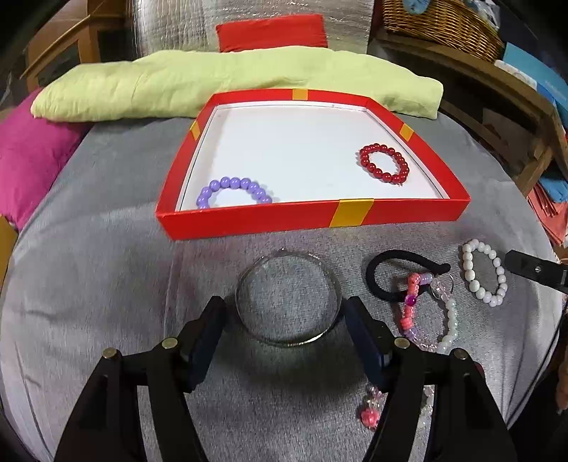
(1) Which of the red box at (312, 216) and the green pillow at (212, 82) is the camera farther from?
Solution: My answer is the green pillow.
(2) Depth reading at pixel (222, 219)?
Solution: 0.138m from the camera.
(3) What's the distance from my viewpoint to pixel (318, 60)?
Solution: Somewhere near 0.319m.
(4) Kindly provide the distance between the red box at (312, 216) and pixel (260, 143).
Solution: Close to 0.128m.
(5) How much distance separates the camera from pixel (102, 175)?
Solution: Roughly 0.202m from the viewpoint.
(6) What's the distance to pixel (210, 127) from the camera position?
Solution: Around 0.250m.
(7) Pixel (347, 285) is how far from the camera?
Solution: Maybe 0.131m.
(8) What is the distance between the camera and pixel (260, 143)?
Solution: Roughly 0.221m from the viewpoint.
